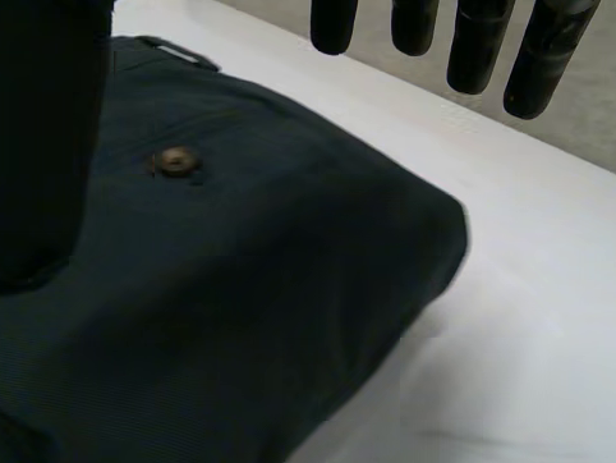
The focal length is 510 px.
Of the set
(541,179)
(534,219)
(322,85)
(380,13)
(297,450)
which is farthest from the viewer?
(380,13)

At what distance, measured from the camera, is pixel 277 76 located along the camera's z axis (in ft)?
1.942

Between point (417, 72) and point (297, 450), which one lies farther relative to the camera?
point (417, 72)

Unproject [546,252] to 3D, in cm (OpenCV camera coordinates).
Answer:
(17.7, 1.6, 37.0)

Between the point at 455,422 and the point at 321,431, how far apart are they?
6.2 cm

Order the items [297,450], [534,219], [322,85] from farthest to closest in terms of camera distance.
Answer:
1. [322,85]
2. [534,219]
3. [297,450]

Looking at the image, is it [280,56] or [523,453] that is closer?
[523,453]

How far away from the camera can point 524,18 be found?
1.984 feet

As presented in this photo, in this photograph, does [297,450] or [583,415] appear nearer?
[297,450]

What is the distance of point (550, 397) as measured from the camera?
0.244 metres

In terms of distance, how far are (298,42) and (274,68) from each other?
0.184 m

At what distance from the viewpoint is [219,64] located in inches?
22.71

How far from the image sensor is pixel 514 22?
0.614 m

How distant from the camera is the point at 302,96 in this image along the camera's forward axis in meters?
0.547

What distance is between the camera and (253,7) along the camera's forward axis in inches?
33.95

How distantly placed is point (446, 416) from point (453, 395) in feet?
0.045

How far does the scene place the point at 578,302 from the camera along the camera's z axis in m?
0.322

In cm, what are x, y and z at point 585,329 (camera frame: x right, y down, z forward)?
(16.7, 5.9, 29.8)

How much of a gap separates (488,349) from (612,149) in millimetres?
448

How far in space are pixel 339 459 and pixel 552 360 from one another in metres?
0.144

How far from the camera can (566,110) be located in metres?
0.607

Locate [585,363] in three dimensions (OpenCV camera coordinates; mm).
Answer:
(152, 72, 272)
